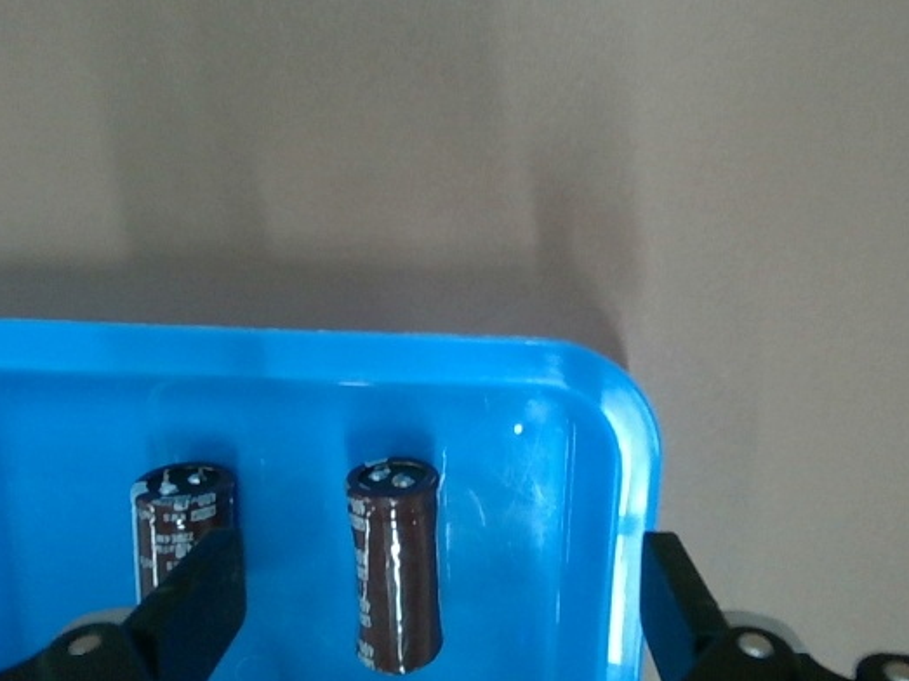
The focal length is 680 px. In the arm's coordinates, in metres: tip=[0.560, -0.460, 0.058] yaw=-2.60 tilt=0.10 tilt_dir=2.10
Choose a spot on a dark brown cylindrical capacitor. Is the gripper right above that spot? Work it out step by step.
Dark brown cylindrical capacitor: at (393, 492)
Going straight down, the gripper lands at: (454, 459)
Gap right in the picture: about -0.017 m
Gap up in the picture: about 0.001 m
Picture right, in the arm's axes = (cos(yaw), sin(yaw)) = (cos(-2.60), sin(-2.60)) = (-0.857, -0.516)
Picture up, in the arm's axes = (-sin(yaw), cos(yaw)) = (0.516, -0.857)
Move = gap right * picture right + gap up * picture up = -0.017 * (-0.857, -0.516) + 0.001 * (0.516, -0.857) = (0.015, 0.008) m
New position = tip + move = (0.560, -0.460) + (0.015, 0.008) = (0.575, -0.452) m
Distance to move = sqrt(0.015^2 + 0.008^2) = 0.017 m
Lined up (within 0.02 m)? 0.017 < 0.02, so yes
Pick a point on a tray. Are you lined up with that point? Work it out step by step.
Tray: at (46, 414)
Going straight down, the gripper lands at: (454, 459)
Gap right in the picture: about -0.138 m
Gap up in the picture: about 0.019 m
Picture right, in the arm's axes = (cos(yaw), sin(yaw)) = (cos(-2.60), sin(-2.60)) = (-0.857, -0.516)
Picture up, in the arm's axes = (-sin(yaw), cos(yaw)) = (0.516, -0.857)
Move = gap right * picture right + gap up * picture up = -0.138 * (-0.857, -0.516) + 0.019 * (0.516, -0.857) = (0.128, 0.055) m
New position = tip + move = (0.560, -0.460) + (0.128, 0.055) = (0.688, -0.405) m
Distance to move = sqrt(0.128^2 + 0.055^2) = 0.139 m
Lined up (within 0.02 m)? 0.139 >= 0.02, so no
